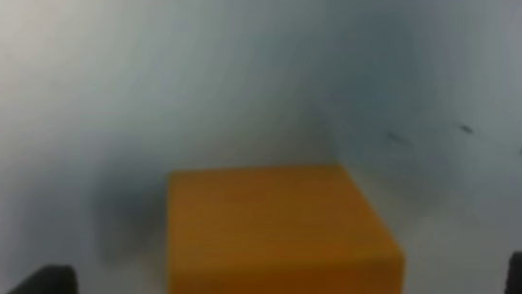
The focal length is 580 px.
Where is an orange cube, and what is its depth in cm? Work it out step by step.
Position in the image: (283, 266)
Edges: (168, 268), (403, 268)
Size in pixels = 403 - 168 = 235 px
Actual size: about 3.8 cm
Distance = focal length * actual size / size in pixels = 580 * 3.8 / 235 = 9.4 cm
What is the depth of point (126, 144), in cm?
12.2
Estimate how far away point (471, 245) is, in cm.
14.6
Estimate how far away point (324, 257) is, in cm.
9.4
